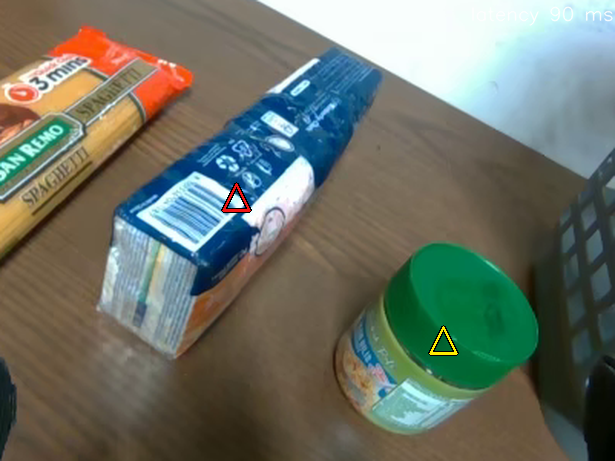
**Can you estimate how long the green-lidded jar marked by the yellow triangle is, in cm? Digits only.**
10.0

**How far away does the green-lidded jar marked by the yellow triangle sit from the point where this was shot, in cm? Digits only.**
21.1

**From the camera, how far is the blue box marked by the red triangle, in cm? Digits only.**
23.9

